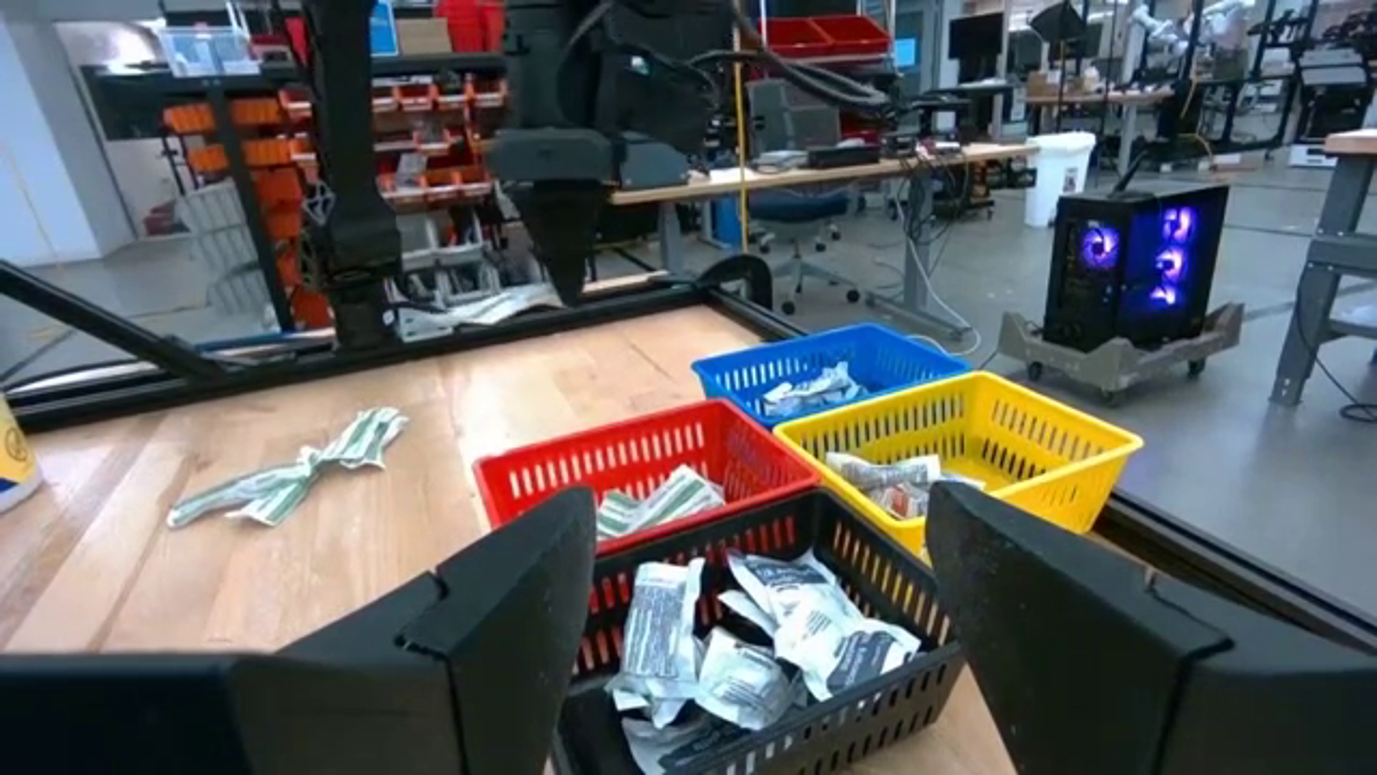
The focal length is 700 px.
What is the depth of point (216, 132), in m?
2.30
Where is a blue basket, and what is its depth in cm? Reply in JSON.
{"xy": [891, 364], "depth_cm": 50.4}
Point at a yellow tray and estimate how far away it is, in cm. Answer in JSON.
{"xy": [1044, 453], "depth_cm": 38.8}
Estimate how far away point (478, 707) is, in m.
0.06
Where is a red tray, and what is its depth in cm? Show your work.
Pixel: (857, 39)
Edges: (825, 35), (887, 35)
Size in the image = 887 - 825 = 62 px
Actual size ≈ 45.3 cm
Distance from the camera = focal length · actual size / size in the image = 700 · 45.3 / 62 = 511.5 cm
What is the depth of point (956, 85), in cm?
448.0
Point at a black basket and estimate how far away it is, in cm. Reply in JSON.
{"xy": [829, 733], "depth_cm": 23.7}
